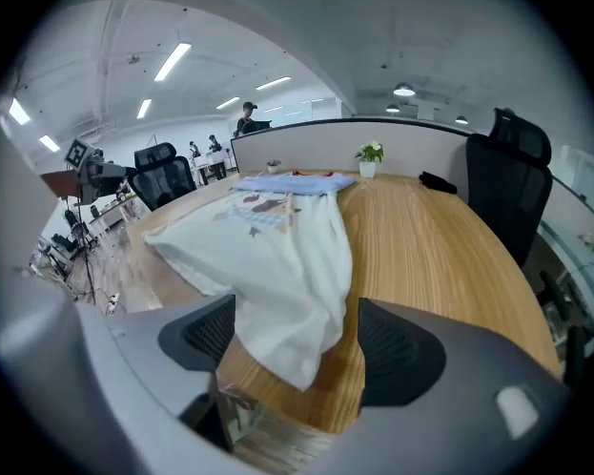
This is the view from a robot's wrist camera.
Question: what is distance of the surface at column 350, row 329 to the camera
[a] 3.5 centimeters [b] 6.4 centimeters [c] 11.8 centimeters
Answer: c

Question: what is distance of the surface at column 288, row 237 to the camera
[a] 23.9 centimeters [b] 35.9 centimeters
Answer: a

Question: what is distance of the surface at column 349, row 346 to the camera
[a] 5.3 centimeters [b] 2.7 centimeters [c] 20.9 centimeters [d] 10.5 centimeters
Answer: d

